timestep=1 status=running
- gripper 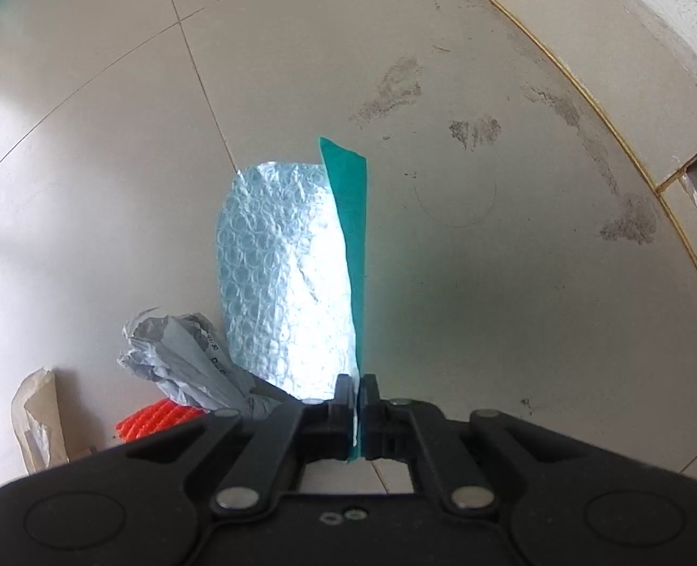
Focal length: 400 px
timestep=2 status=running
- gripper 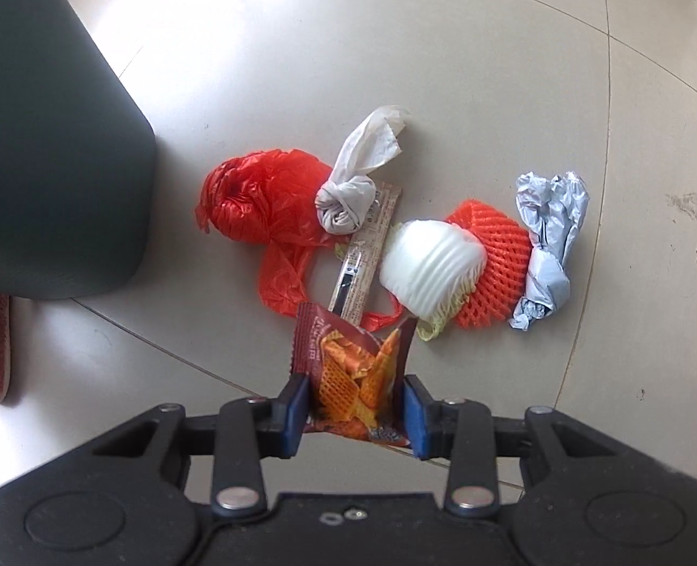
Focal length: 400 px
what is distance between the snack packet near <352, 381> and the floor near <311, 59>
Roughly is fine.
It comes to 35 centimetres.
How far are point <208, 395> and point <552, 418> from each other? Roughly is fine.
The distance is about 28 centimetres.
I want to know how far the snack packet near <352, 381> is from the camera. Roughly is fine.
Roughly 13 centimetres from the viewpoint.
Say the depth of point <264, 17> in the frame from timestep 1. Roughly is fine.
Around 30 centimetres.
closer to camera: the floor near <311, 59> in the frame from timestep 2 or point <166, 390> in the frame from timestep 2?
Point <166, 390> in the frame from timestep 2, it seems.
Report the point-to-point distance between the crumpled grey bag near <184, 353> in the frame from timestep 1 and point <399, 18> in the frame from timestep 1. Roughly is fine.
It's about 30 centimetres.
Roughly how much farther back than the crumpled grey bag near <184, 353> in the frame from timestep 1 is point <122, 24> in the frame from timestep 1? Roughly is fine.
Roughly 17 centimetres farther from the camera.
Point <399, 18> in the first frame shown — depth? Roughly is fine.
I'd say 28 centimetres.
